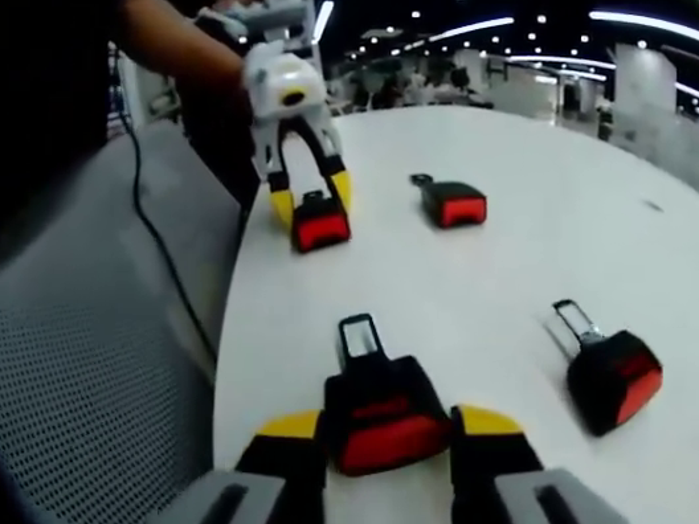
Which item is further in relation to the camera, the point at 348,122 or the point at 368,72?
the point at 368,72

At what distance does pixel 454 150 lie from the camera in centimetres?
50.9

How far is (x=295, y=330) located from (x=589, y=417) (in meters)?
0.188

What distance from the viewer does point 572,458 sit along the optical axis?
7.5 centimetres

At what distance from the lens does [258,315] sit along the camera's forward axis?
20.0cm

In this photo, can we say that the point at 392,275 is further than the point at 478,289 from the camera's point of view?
Yes

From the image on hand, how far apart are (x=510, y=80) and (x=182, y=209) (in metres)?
6.053

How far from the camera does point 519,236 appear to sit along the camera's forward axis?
0.753 ft

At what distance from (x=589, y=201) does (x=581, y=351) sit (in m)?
0.304

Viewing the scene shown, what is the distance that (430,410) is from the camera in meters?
0.100

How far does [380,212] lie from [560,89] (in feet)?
20.124

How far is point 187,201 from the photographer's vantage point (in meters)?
0.270

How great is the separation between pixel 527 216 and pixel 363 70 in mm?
5789

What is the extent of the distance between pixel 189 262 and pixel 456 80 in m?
5.973

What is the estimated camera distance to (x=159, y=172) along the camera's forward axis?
237mm

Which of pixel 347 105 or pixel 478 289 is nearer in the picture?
pixel 478 289

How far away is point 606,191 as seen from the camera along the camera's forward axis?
0.307 metres

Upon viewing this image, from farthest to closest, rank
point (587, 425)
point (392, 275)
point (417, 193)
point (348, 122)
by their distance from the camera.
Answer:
point (348, 122), point (417, 193), point (392, 275), point (587, 425)

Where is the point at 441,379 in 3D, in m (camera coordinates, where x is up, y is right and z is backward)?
(-0.062, 0.048, -0.133)

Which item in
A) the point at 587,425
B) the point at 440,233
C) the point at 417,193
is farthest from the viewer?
the point at 417,193

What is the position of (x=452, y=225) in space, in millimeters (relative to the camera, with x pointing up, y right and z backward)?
(36, 95, -249)

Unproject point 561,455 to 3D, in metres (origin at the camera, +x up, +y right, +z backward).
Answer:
(-0.090, 0.098, -0.079)

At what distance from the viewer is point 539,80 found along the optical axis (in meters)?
3.661
